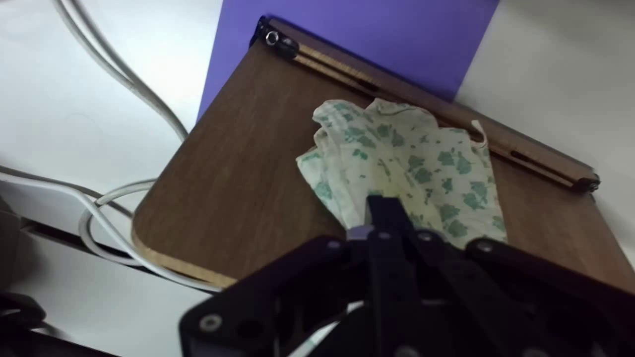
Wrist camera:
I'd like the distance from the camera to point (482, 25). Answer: 36.8 centimetres
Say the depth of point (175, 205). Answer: 19.2 centimetres
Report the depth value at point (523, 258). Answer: 11.5 centimetres
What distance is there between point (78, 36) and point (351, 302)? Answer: 39.0 centimetres
